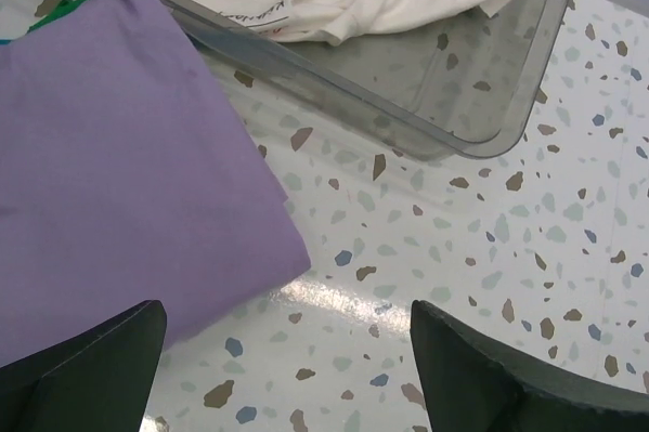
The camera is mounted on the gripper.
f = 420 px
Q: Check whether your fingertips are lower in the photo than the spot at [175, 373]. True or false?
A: False
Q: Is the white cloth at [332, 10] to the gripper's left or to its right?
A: right
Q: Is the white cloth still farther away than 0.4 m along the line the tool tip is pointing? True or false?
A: False
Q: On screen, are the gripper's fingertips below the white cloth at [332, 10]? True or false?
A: True
